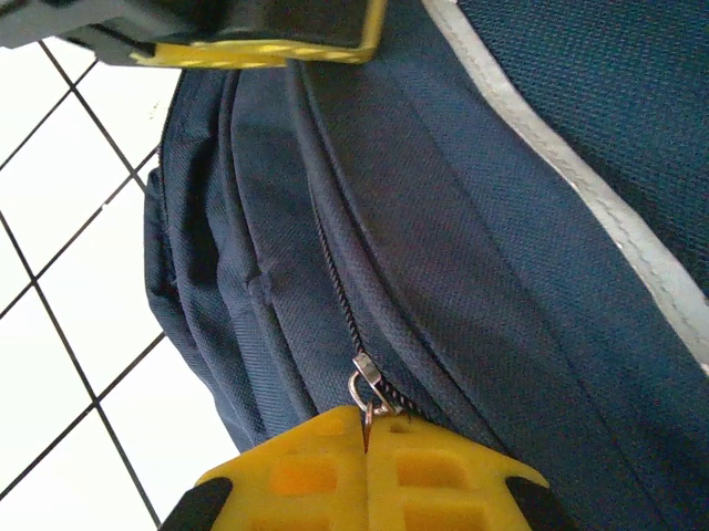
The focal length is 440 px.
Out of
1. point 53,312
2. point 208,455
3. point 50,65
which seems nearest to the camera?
point 208,455

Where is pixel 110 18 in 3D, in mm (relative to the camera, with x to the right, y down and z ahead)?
(-42, -43, 74)

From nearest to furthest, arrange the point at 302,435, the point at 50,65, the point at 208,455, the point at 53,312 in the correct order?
1. the point at 302,435
2. the point at 208,455
3. the point at 53,312
4. the point at 50,65

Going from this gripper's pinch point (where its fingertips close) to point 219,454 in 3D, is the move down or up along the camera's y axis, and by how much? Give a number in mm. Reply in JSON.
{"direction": "down", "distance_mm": 59}

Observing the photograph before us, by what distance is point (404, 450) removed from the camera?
0.232ft

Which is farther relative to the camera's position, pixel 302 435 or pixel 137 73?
pixel 137 73

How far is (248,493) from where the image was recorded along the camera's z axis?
6.0 cm

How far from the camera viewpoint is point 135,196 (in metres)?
0.27

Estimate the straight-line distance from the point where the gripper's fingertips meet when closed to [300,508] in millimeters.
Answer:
36

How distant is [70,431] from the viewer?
0.26m

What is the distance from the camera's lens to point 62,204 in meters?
0.29

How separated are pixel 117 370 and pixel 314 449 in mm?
224

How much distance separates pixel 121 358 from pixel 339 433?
0.22m

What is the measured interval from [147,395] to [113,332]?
46 mm

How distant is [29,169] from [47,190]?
0.03 metres

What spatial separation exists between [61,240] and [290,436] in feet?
0.92

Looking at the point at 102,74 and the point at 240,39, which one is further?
the point at 102,74

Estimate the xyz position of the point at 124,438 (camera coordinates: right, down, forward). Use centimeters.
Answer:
(-12.8, 9.4, 24.1)

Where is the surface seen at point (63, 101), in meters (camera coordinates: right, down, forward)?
(-0.209, -0.122, 0.311)

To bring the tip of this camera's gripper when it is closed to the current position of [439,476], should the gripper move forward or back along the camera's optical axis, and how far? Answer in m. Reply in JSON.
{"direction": "back", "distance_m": 0.021}

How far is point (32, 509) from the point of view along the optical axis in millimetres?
252

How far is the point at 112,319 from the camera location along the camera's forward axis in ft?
0.85

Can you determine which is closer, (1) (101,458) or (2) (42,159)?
(1) (101,458)

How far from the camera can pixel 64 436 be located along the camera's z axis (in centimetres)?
25.5

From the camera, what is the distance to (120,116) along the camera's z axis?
11.41 inches

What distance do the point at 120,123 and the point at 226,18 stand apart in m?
0.25

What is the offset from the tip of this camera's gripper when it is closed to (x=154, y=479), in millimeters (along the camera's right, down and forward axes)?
(-108, 77, 138)
